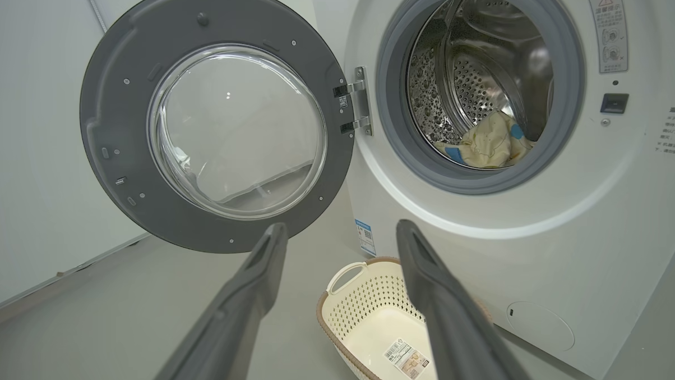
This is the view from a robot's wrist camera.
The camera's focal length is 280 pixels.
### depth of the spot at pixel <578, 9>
27.2 cm from the camera.

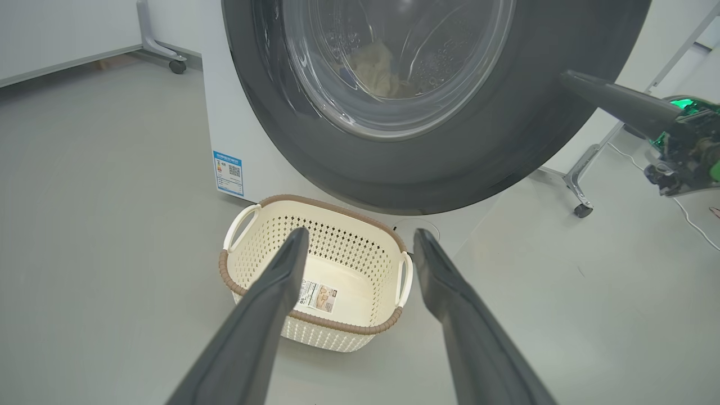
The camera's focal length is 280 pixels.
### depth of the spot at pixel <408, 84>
44.6 cm from the camera.

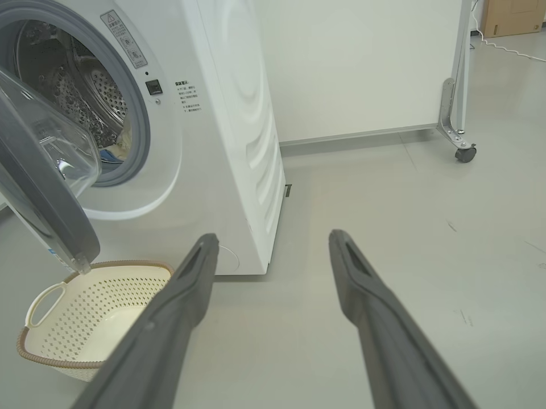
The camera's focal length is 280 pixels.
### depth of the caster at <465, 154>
91.5 cm from the camera.

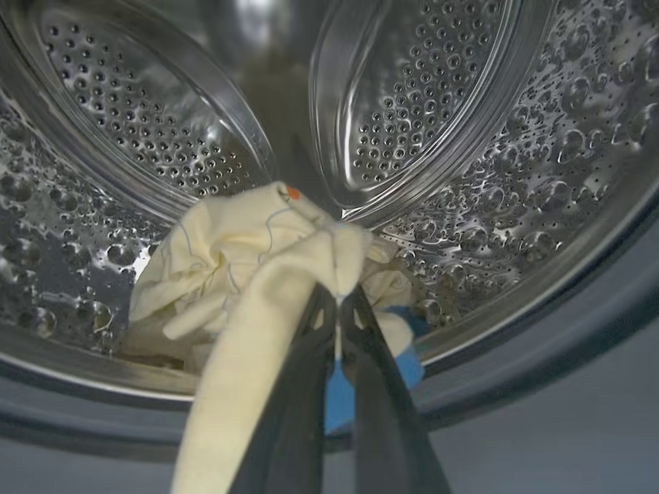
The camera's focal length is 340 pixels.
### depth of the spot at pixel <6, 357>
13.8 cm from the camera.

